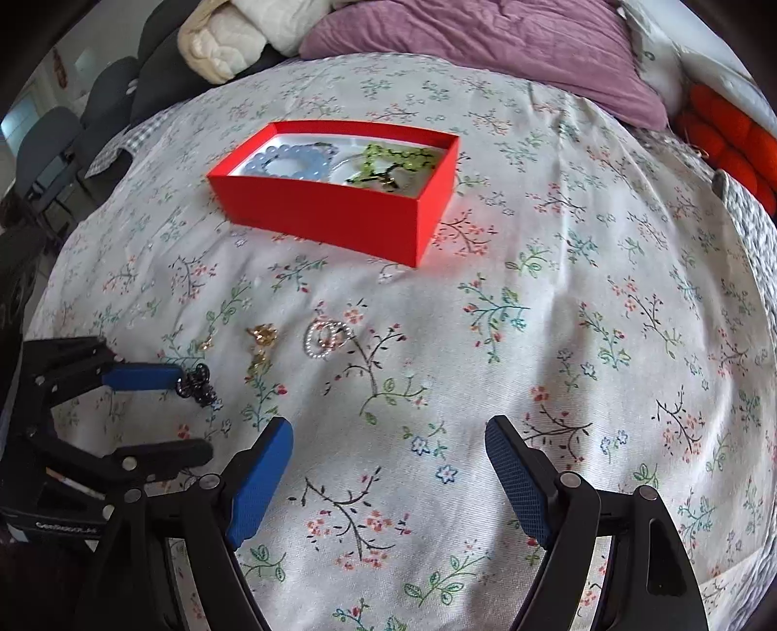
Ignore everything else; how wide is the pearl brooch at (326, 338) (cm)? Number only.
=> 2.7
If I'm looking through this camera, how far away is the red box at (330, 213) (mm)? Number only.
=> 175
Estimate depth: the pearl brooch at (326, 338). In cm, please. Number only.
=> 16.9
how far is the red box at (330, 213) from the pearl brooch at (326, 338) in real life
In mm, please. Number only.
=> 80
